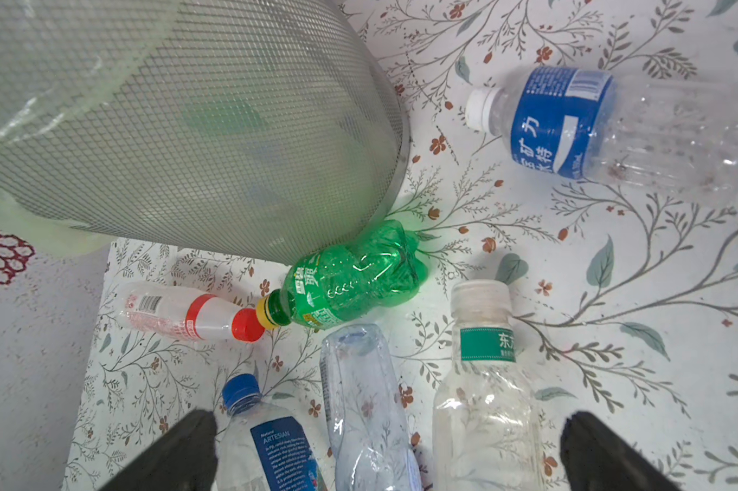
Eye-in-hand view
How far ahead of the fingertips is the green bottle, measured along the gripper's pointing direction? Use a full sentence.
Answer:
The approach depth from the fingertips to the green bottle is about 16.9 centimetres.
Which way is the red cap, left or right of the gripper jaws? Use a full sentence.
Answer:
The side of the gripper that the red cap is on is the left.
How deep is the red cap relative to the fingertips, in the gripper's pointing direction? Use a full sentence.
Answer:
The forward distance from the fingertips along the tool axis to the red cap is 22.5 centimetres.
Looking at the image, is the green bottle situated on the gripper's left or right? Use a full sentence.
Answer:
The lateral correction needed for the green bottle is to the left.
